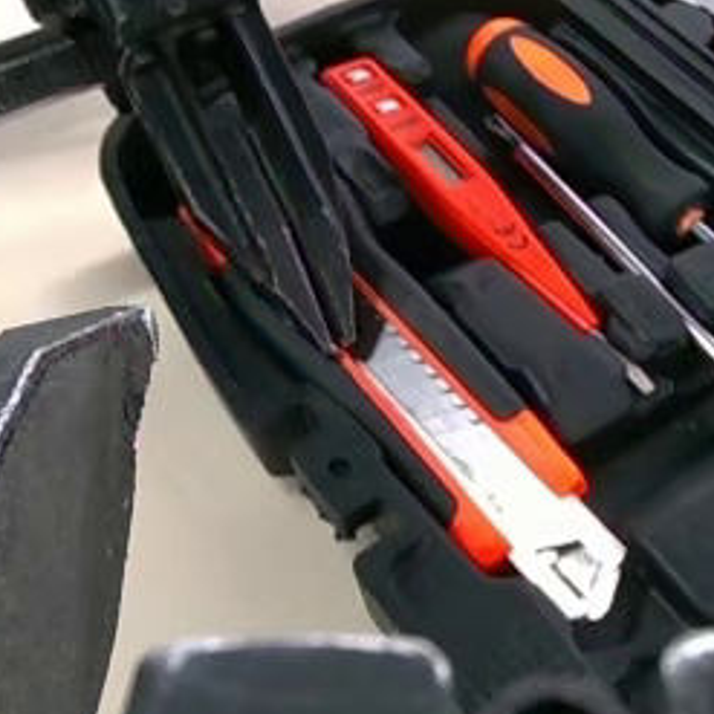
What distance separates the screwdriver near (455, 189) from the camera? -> 27.8 cm
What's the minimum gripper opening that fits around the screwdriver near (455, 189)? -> 1.7 cm
